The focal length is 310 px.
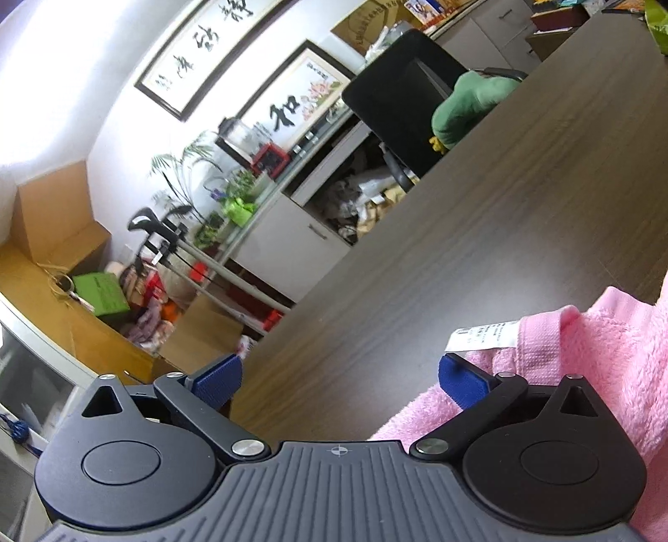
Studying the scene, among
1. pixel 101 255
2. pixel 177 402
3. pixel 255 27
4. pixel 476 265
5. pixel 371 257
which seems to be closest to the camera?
pixel 177 402

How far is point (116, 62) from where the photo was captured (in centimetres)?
121.3

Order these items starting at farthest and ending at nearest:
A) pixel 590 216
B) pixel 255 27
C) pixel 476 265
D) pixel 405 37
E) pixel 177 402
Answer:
pixel 255 27 → pixel 405 37 → pixel 476 265 → pixel 590 216 → pixel 177 402

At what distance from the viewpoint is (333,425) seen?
25.3 centimetres

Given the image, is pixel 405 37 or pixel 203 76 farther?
pixel 203 76

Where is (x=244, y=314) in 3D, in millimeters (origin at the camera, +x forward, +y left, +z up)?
(1552, 498, -164)

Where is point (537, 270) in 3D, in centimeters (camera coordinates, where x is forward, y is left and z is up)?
(18.2, -13.3, 0.9)

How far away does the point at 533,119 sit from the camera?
26.6 centimetres

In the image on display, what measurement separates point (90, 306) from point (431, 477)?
1931mm

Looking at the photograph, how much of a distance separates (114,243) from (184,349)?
127.2 cm

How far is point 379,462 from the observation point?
0.057m

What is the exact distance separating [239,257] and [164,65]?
1377 millimetres

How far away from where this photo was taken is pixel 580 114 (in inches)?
8.19

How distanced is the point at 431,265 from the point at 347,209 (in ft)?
3.991

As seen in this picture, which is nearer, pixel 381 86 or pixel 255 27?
pixel 381 86

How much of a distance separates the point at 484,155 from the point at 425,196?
9.0 cm

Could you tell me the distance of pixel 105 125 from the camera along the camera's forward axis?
4.774ft

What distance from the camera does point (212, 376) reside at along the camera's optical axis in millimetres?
114

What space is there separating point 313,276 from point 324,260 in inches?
3.92

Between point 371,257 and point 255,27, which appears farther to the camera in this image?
point 255,27

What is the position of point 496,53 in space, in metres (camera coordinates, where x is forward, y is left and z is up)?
(1.041, -0.729, 1.089)

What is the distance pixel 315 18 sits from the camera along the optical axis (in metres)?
1.352

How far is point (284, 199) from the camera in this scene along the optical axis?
1.342 metres
